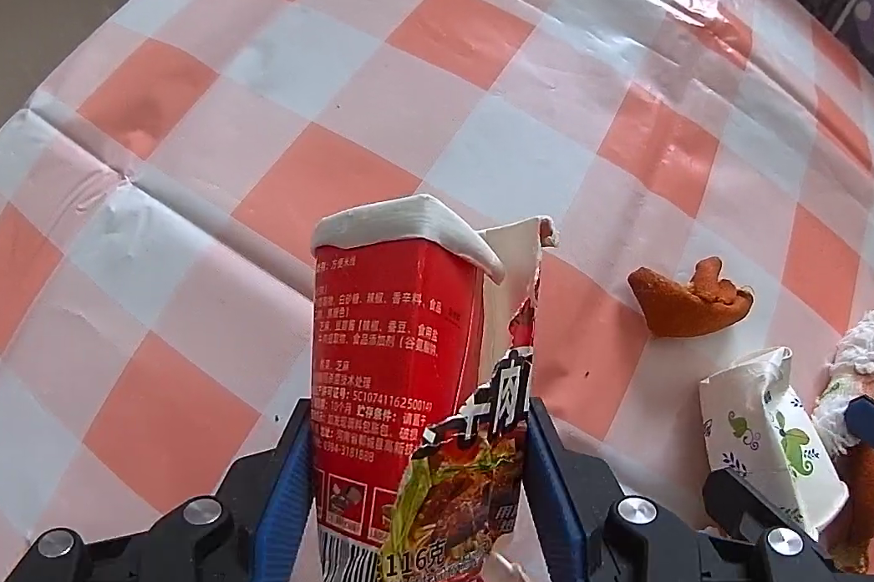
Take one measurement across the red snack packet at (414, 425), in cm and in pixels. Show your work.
True size ≈ 4.4 cm
Edge pixels: (312, 412), (523, 440)
Size in the image = √((523 − 312)² + (440 − 412)²) = 213 px
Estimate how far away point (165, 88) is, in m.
0.21
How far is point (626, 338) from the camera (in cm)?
19.3
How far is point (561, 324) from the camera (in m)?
0.19
